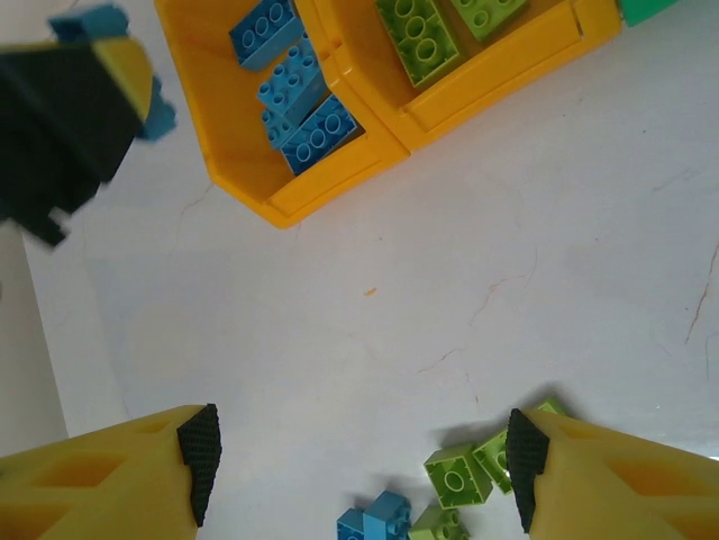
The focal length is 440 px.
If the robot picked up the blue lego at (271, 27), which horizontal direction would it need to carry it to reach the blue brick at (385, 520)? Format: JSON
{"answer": "right"}

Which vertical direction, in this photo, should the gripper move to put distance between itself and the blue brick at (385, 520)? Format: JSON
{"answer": "up"}

